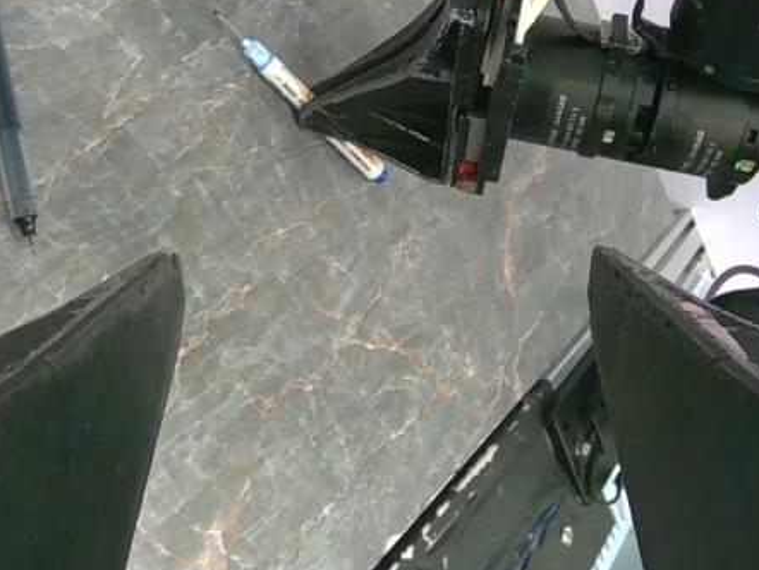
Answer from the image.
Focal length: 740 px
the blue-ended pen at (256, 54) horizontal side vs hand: left
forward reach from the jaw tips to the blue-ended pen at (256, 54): 19.7 cm
